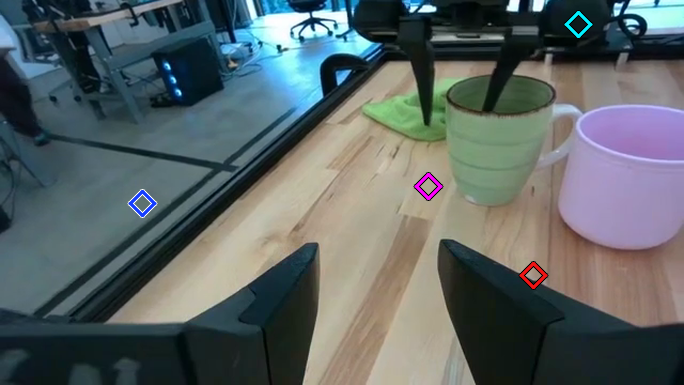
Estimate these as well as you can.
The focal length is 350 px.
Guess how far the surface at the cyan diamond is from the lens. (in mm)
The camera sees the surface at the cyan diamond at a depth of 243 mm.
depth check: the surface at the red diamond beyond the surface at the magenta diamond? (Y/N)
N.
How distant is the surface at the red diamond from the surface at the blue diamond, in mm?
The actual distance between the surface at the blue diamond and the surface at the red diamond is close to 2188 mm.
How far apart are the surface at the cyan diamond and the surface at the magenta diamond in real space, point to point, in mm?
The straight-line distance between the surface at the cyan diamond and the surface at the magenta diamond is 192 mm.
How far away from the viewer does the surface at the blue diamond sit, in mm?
In camera coordinates, the surface at the blue diamond has a depth of 2007 mm.
